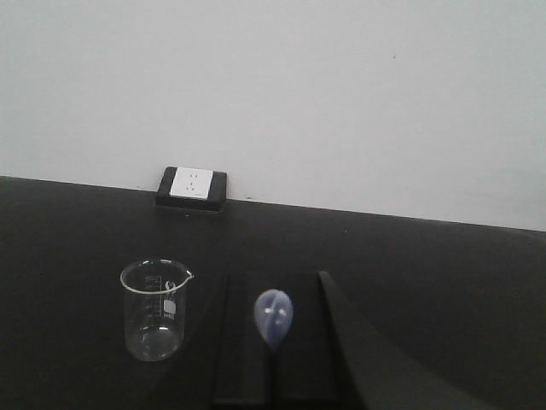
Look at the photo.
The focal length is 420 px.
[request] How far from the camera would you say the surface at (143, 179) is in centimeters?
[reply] about 102.4 cm
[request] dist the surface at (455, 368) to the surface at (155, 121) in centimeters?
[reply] about 77.1 cm
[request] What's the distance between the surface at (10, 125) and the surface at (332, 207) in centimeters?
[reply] about 78.5 cm
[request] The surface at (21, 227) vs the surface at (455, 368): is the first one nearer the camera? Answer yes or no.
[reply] no
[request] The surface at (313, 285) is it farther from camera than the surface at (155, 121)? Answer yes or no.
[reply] no
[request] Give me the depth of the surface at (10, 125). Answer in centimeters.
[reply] about 99.4 cm
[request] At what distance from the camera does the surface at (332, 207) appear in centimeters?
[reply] about 102.5 cm
